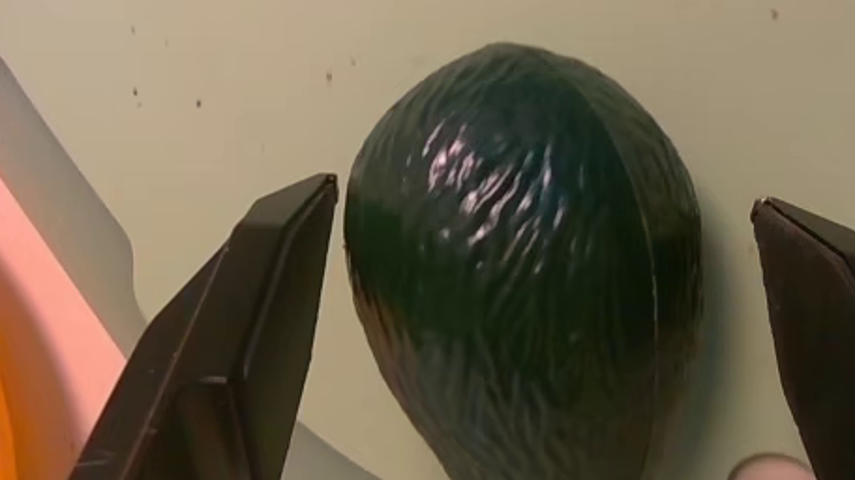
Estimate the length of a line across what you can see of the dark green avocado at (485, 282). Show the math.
True span: about 5.4 cm
Edges: (351, 282), (700, 282)
Apparent span = 700 - 351 = 349 px
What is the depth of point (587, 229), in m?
0.099
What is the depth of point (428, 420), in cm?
11.6
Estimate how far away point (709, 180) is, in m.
0.144
